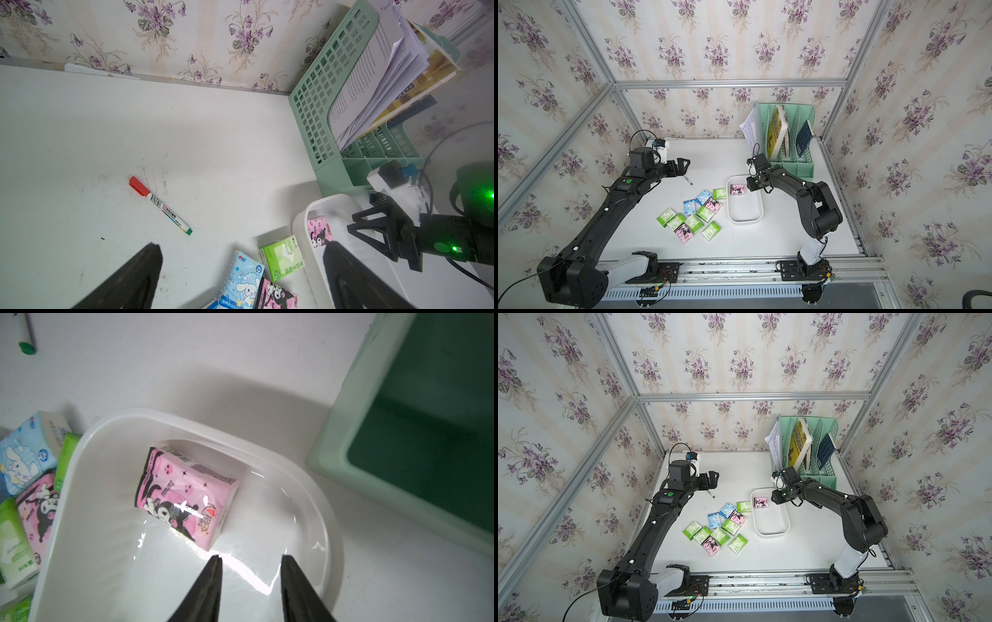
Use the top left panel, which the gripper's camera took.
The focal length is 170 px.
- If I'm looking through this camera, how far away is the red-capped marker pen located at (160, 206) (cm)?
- 30.9cm
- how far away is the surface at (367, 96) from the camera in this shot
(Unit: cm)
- 31.5cm
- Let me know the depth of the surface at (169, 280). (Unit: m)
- 0.273m
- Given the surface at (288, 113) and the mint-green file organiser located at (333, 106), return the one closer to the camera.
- the mint-green file organiser located at (333, 106)
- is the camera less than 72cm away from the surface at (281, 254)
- yes
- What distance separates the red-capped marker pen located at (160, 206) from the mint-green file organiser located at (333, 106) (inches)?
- 16.7in
